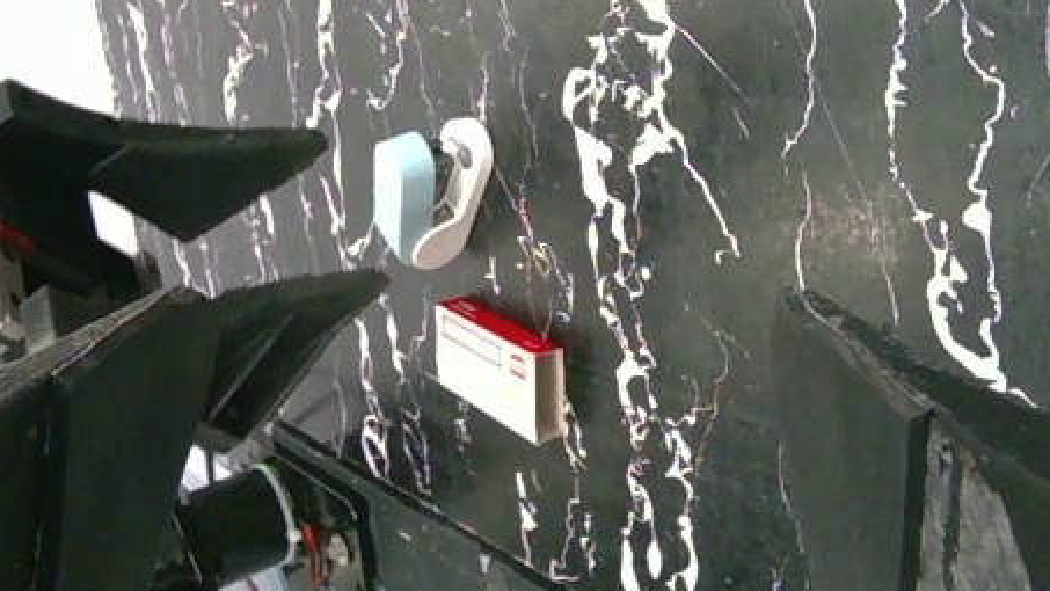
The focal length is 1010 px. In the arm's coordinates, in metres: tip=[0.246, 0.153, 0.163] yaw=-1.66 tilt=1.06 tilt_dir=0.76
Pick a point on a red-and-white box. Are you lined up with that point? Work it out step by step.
Red-and-white box: pixel (501, 365)
Going straight down, the gripper lands at: (1003, 163)
Gap right in the picture ≈ -0.184 m
Gap up in the picture ≈ -0.114 m
Picture right, in the arm's axes = (cos(yaw), sin(yaw)) = (cos(-1.66), sin(-1.66)) = (-0.089, -0.996)
Picture up, in the arm's axes = (-sin(yaw), cos(yaw)) = (0.996, -0.089)
Move = gap right × picture right + gap up × picture up = -0.184 × (-0.089, -0.996) + (-0.114) × (0.996, -0.089) = (-0.097, 0.193) m
Target = tip + move = (0.246, 0.153) + (-0.097, 0.193) = (0.149, 0.346) m
Length of the move = √((-0.097)² + 0.193²) = 0.216 m
Lined up (within 0.02 m)? 0.216 ≥ 0.02, so no
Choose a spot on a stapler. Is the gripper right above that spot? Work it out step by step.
Stapler: pixel (434, 174)
Going straight down, the gripper lands at: (1003, 163)
Gap right in the picture ≈ -0.208 m
Gap up in the picture ≈ -0.040 m
Picture right, in the arm's axes = (cos(yaw), sin(yaw)) = (cos(-1.66), sin(-1.66)) = (-0.089, -0.996)
Picture up, in the arm's axes = (-sin(yaw), cos(yaw)) = (0.996, -0.089)
Move = gap right × picture right + gap up × picture up = -0.208 × (-0.089, -0.996) + (-0.040) × (0.996, -0.089) = (-0.021, 0.211) m
Target = tip + move = (0.246, 0.153) + (-0.021, 0.211) = (0.225, 0.364) m
Length of the move = √((-0.021)² + 0.211²) = 0.212 m
Lined up (within 0.02 m)? 0.212 ≥ 0.02, so no
